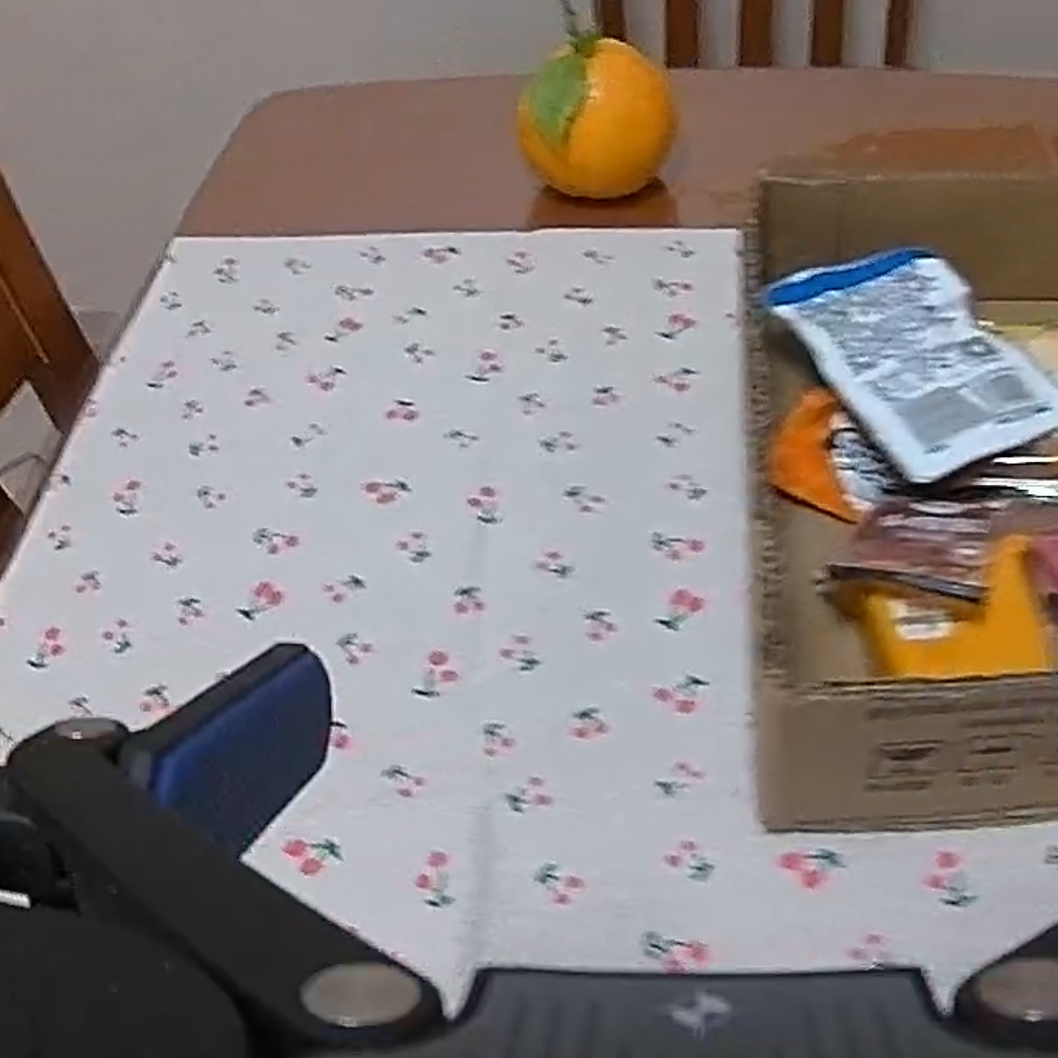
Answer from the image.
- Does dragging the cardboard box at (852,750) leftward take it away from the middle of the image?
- No.
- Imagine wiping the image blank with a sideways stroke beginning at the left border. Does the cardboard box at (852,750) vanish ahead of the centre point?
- No.
